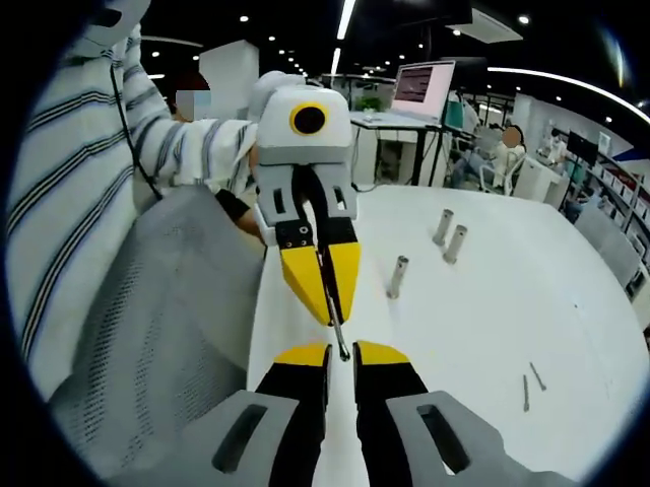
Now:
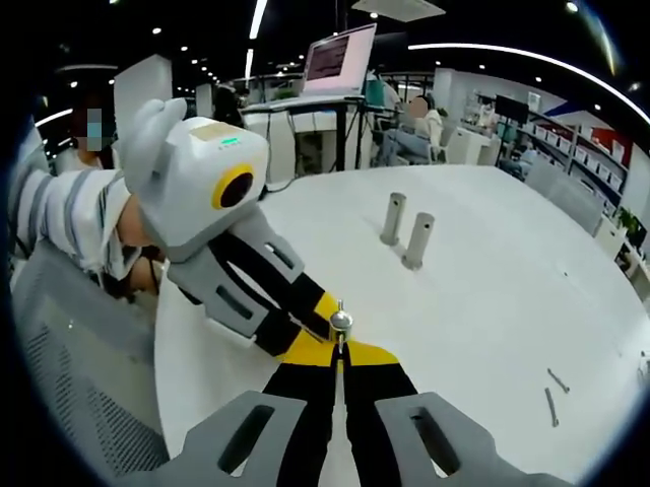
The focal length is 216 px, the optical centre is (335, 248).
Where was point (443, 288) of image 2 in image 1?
[465, 280]
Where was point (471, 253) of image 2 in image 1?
[495, 265]
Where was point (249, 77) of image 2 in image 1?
[335, 74]
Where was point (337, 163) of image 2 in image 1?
[413, 179]
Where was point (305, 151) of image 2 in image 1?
[385, 157]
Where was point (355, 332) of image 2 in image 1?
[401, 287]
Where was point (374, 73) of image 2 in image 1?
[456, 93]
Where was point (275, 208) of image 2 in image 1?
[359, 203]
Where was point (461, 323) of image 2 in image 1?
[470, 303]
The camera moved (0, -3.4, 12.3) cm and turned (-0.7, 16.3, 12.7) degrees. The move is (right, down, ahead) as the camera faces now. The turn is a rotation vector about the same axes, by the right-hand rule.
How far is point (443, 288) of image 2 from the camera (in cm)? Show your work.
Same point in image 1: (465, 280)
Lens distortion: too large to triangulate
Depth ≈ 21.4 cm
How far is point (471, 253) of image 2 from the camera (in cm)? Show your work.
Same point in image 1: (495, 265)
Lens distortion: too large to triangulate
Depth ≈ 26.2 cm
